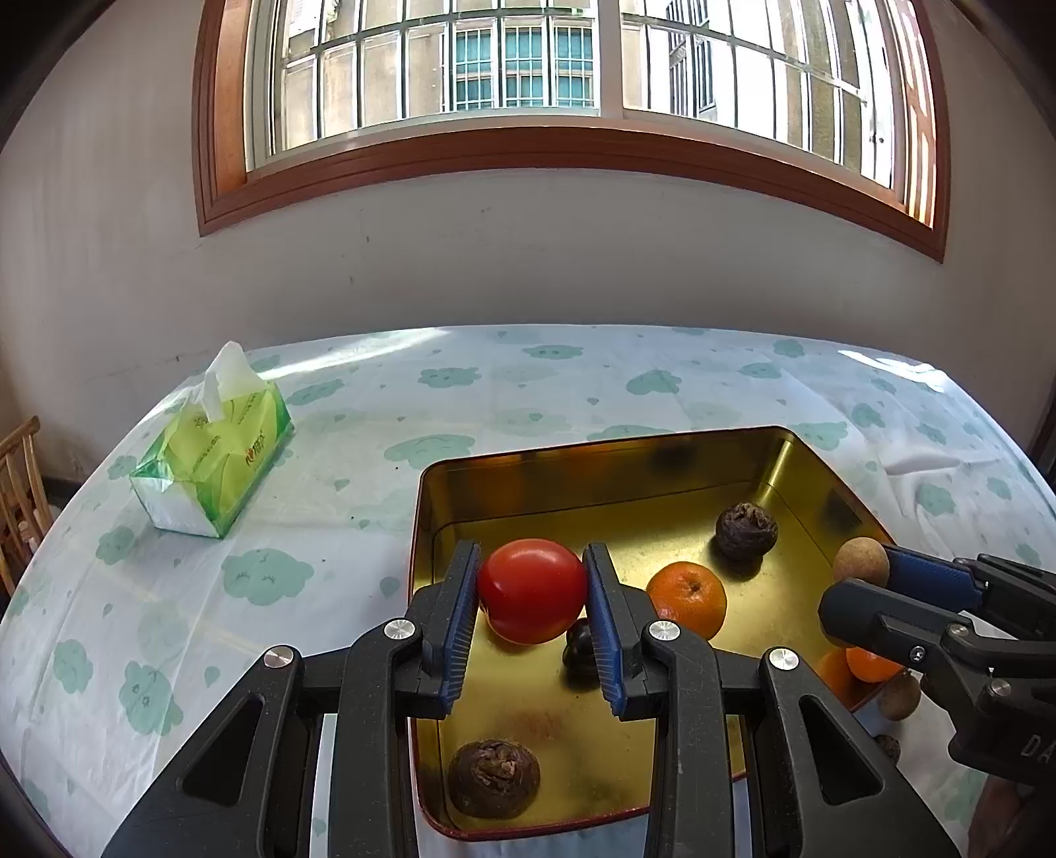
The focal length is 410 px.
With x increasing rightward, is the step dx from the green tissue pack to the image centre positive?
Yes.
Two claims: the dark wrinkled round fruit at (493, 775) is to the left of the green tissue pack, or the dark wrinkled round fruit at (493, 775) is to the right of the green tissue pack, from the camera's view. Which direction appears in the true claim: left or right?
Right.
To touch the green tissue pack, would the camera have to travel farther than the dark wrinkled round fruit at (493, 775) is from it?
Yes.
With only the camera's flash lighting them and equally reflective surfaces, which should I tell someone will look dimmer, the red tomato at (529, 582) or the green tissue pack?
The green tissue pack.
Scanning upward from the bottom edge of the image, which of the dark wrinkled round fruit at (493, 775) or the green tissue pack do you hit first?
The dark wrinkled round fruit.
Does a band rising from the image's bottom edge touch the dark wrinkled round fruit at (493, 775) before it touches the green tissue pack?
Yes.
